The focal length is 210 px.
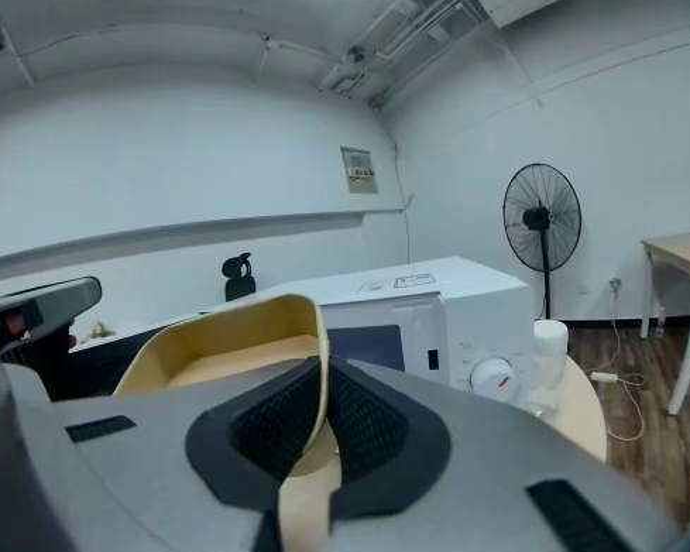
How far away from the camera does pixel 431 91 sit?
1.879 metres

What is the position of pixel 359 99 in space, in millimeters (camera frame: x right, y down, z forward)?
(226, -2303, 2243)

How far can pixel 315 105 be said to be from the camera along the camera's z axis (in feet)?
6.133

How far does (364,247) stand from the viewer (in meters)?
2.417

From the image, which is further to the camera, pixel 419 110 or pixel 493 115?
pixel 419 110

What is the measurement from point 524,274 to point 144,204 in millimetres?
3310

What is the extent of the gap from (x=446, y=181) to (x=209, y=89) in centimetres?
261.0

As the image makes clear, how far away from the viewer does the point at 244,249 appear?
1.653 meters

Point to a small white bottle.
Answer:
[548,345]

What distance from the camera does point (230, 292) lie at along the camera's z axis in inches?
57.70

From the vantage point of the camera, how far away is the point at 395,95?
2216mm

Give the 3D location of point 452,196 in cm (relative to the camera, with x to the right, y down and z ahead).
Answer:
(123.2, -86.7, 218.7)

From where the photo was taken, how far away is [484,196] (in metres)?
1.914

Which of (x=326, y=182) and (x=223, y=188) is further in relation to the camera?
(x=326, y=182)

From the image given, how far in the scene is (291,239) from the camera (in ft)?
6.225

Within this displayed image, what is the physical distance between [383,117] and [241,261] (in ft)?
8.959

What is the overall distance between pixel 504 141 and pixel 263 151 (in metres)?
2.305

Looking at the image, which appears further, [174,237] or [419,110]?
[419,110]
